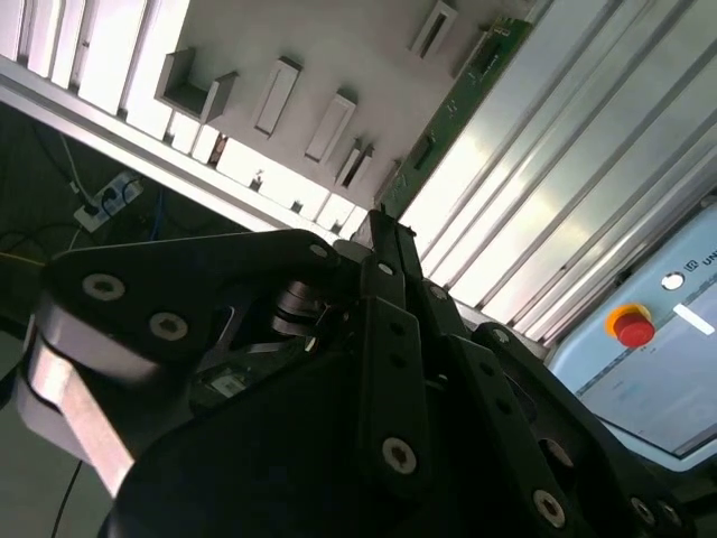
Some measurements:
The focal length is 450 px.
is the holder seen at (336, 45) further away than 210 millimetres from cam -> Yep.
What depth does the camera see the red stop button seen at (634, 327) at? I need it in millimeters. -> 370 millimetres.
For the log: distance between the red stop button seen at (634, 327) and the spot at (416, 327)? I need it in millimeters. -> 350 millimetres.
Taking depth into account, what's the distance between the holder seen at (336, 45) and the spot at (424, 423)? I need it in millimeters. -> 304 millimetres.
